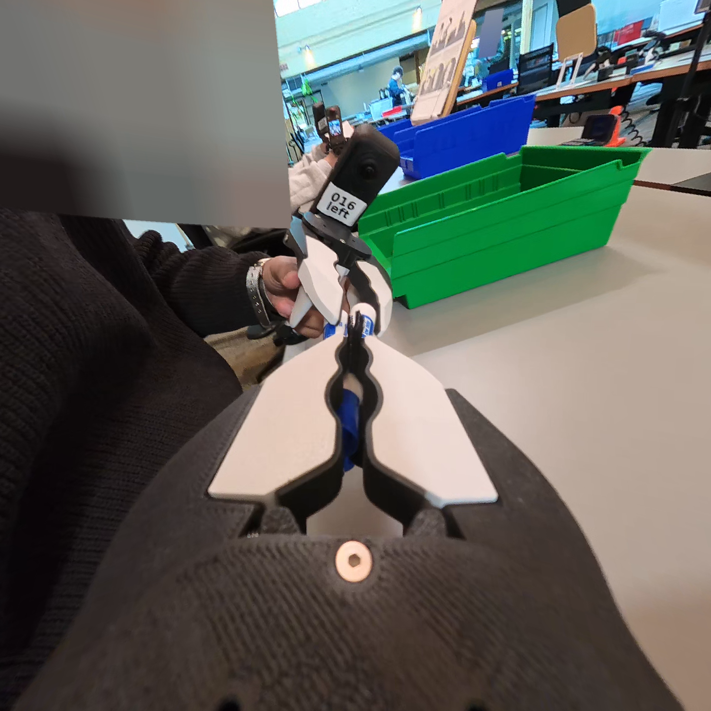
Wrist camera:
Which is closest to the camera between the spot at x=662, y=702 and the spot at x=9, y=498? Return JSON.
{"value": "spot at x=662, y=702"}

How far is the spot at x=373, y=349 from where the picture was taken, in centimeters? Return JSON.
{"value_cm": 11.7}

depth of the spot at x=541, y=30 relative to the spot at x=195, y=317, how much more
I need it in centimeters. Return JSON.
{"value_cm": 425.3}

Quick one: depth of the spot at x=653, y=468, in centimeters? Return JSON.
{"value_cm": 18.0}

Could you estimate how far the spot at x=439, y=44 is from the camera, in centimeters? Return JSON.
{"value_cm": 101.5}

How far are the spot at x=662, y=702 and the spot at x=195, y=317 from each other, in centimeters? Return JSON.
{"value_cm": 44.8}

